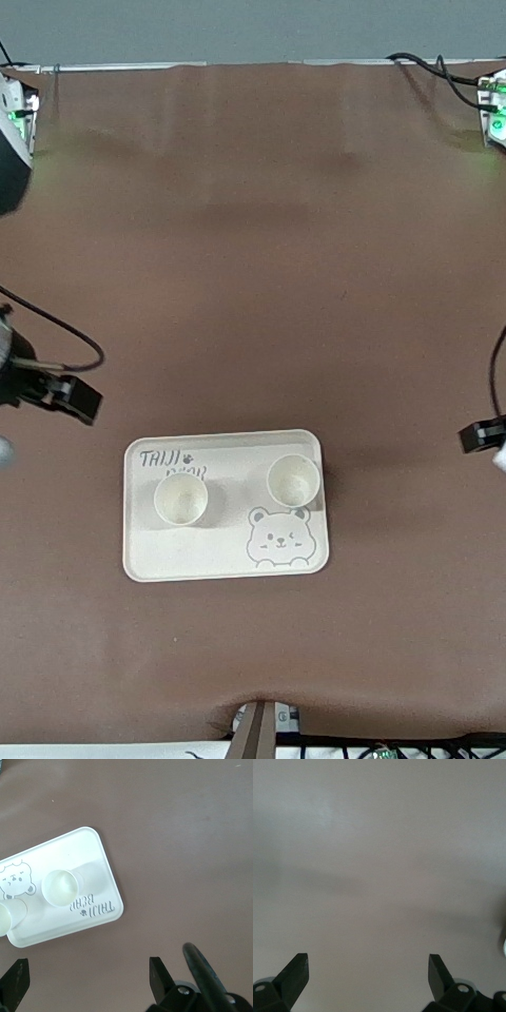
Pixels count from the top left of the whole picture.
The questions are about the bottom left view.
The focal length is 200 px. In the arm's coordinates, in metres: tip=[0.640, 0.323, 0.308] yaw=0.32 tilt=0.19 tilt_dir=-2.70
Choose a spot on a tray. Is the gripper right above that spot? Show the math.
Tray: pixel (91, 848)
Where the gripper would land: (121, 893)
Error right in the picture ≈ -0.068 m
Error up in the picture ≈ 0.103 m
Picture right, in the arm's axes = (cos(yaw), sin(yaw)) = (cos(0.32), sin(0.32)) = (0.949, 0.315)
Picture up, in the arm's axes = (-sin(yaw), cos(yaw)) = (-0.315, 0.949)
Move = error right × picture right + error up × picture up = -0.068 × (0.949, 0.315) + 0.103 × (-0.315, 0.949) = (-0.097, 0.076) m
New position = tip + move = (0.640, 0.323) + (-0.097, 0.076) = (0.543, 0.399) m
Distance to move = √((-0.097)² + 0.076²) = 0.123 m
Lined up (within 0.02 m)? 0.123 ≥ 0.02, so no
